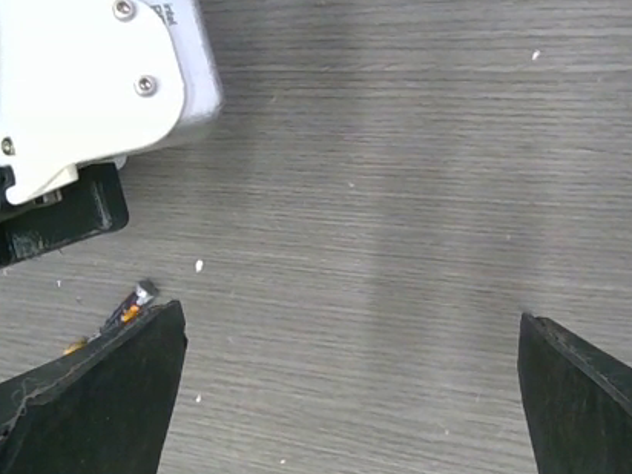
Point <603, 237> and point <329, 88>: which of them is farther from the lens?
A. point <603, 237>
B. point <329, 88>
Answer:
B
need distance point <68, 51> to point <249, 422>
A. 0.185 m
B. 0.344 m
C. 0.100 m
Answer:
A
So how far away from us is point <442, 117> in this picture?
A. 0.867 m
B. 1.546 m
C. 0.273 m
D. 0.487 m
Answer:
C
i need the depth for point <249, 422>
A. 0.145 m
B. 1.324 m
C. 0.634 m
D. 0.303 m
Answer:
D
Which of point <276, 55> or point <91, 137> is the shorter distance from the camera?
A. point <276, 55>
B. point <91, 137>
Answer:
B
